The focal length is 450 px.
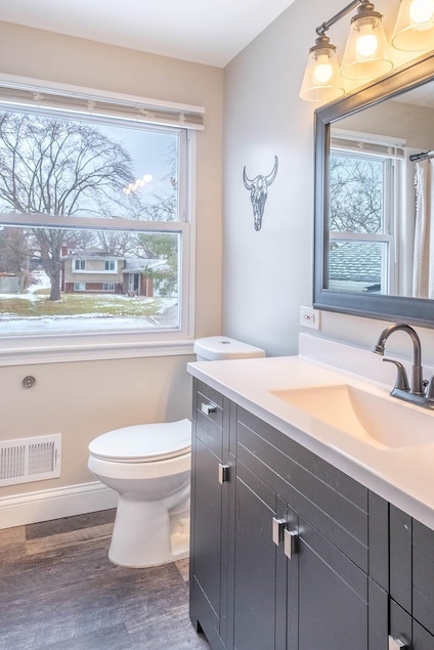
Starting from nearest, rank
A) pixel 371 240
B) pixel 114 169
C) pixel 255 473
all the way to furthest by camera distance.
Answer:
pixel 255 473, pixel 371 240, pixel 114 169

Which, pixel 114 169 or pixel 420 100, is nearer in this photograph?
pixel 420 100

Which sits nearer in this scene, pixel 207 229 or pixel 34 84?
pixel 34 84

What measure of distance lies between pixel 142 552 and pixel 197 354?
896 mm

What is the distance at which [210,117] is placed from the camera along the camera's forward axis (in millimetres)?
2464

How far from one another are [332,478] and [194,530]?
2.88 feet

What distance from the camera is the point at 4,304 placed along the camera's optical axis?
2247 millimetres

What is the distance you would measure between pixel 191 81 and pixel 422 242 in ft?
5.76

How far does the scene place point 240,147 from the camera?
90.9 inches

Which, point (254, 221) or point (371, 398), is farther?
point (254, 221)

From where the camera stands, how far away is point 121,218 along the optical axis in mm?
2379

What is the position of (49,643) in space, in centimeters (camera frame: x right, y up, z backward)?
(-55, -103, -167)

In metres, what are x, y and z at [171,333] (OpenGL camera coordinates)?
(-0.26, -0.03, -2.58)

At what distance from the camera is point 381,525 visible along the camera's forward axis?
80cm

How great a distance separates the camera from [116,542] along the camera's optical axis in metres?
2.09

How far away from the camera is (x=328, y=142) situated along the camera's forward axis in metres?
1.64

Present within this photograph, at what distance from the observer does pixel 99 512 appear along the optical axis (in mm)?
2484

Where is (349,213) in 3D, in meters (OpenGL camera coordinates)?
(0.47, 0.40, -1.57)

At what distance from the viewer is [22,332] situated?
2.29 metres

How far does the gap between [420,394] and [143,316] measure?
163cm

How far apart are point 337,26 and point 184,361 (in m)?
1.79

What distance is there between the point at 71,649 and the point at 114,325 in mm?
1339

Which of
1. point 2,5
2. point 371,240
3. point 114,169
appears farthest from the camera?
point 114,169
